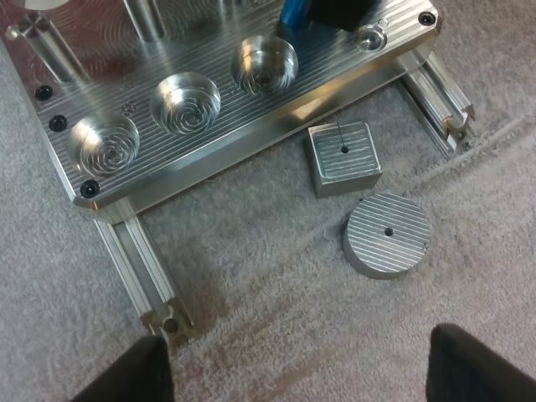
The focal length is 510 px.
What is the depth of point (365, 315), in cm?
31.7
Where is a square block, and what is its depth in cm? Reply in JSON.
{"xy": [344, 157], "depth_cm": 31.7}
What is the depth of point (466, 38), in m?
0.374
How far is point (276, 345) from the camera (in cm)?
31.2
